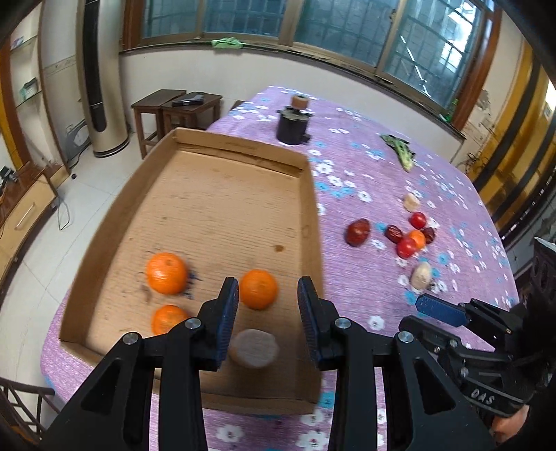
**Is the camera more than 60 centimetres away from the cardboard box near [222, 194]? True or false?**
False

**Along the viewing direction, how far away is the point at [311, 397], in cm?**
Its depth is about 12.3 centimetres.

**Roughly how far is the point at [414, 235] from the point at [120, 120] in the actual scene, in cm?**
Somewhere around 201.5 centimetres.

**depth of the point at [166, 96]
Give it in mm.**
About 1150 millimetres from the camera.

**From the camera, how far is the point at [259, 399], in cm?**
I'd say 13.0 centimetres.

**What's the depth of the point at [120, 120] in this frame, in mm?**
Maybe 1324 millimetres.

